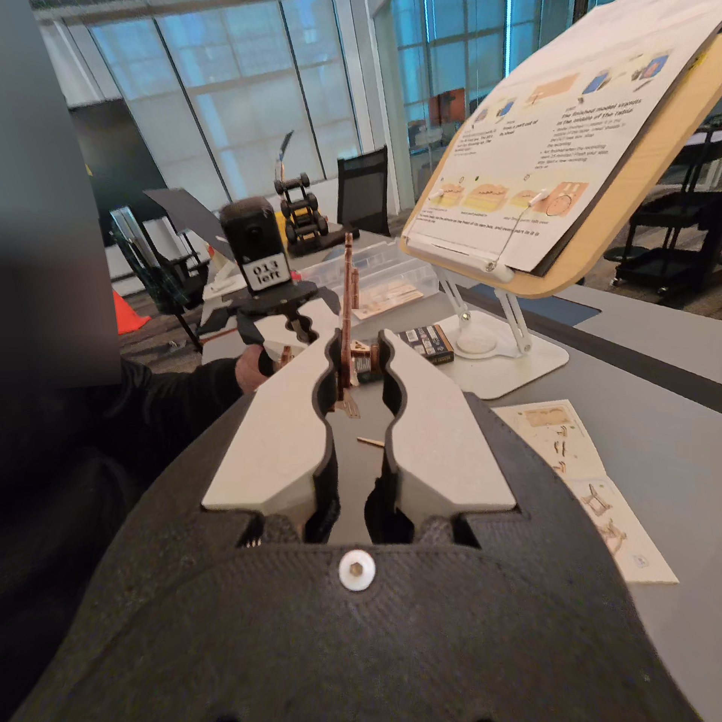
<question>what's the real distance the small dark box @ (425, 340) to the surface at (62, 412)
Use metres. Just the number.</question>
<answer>0.466</answer>
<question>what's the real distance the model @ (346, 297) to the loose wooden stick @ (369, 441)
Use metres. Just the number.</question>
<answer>0.274</answer>
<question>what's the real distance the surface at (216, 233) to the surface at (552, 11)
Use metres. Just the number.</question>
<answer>6.649</answer>
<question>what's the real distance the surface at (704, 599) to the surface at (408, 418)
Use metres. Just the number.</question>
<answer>0.299</answer>
